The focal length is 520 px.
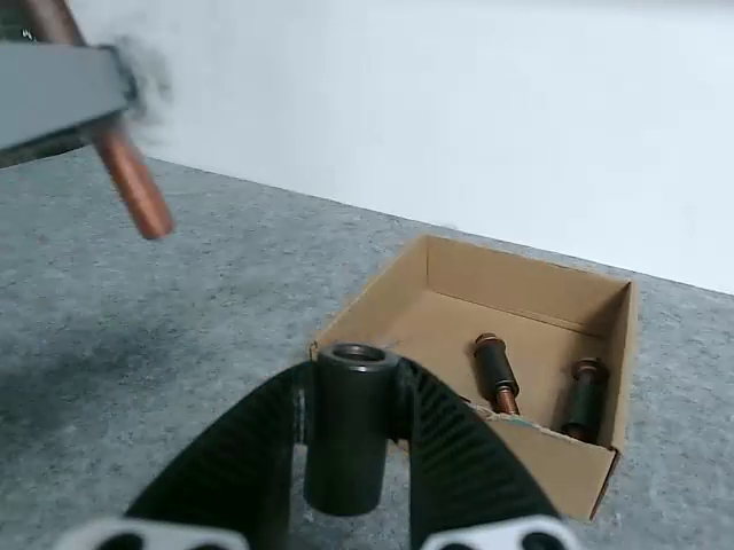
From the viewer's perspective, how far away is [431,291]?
402 mm

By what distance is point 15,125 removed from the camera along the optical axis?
0.10 m

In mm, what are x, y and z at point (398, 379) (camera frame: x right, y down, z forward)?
(4, 25, 122)

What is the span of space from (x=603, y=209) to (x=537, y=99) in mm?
108

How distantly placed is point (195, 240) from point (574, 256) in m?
0.34

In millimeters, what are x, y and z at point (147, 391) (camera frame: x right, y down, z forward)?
(-137, 68, 304)

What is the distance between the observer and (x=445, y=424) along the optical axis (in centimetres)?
10.3

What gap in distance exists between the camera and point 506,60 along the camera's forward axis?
1.368ft

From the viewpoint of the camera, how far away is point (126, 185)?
0.13 m

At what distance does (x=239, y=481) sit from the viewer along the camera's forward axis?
0.283 feet

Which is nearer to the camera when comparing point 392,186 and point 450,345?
point 450,345

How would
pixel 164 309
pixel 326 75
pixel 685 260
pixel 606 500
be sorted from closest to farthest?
1. pixel 606 500
2. pixel 164 309
3. pixel 685 260
4. pixel 326 75

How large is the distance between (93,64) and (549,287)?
0.997ft

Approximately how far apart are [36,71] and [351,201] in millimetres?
457

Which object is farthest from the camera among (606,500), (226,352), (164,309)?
(164,309)

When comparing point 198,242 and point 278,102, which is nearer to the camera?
point 198,242

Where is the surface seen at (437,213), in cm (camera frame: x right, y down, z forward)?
(5.6, -6.2, 51.4)

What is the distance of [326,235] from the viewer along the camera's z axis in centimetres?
48.8

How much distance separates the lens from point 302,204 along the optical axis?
55.0cm

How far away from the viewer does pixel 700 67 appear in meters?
0.36

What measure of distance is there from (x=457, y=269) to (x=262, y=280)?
0.15 meters

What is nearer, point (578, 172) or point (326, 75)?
point (578, 172)

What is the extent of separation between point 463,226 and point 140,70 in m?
0.43
